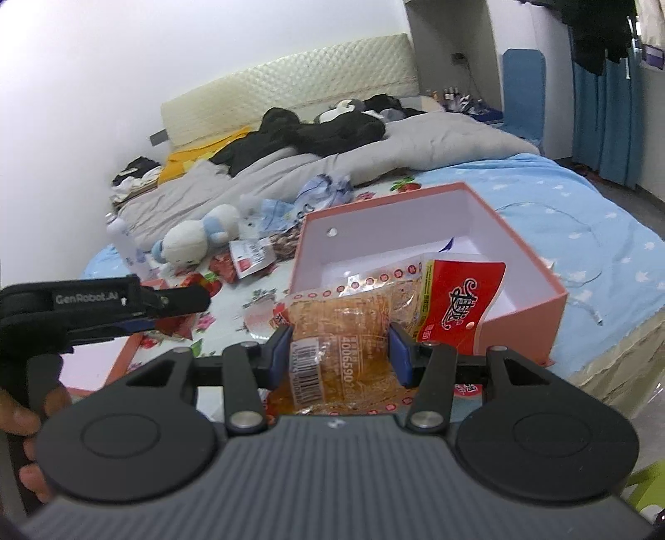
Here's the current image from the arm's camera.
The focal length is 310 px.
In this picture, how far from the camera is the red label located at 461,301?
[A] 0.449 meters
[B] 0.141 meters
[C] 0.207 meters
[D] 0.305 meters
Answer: B
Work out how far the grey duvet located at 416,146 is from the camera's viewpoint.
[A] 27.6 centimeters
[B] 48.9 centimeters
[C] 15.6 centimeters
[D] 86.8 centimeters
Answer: D
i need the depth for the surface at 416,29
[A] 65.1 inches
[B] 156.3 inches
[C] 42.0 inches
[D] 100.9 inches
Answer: A
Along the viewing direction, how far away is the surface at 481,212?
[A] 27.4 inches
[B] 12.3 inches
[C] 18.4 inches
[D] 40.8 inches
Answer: C
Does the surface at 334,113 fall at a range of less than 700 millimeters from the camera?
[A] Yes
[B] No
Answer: B
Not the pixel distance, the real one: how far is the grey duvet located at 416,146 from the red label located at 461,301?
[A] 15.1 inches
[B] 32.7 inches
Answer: B
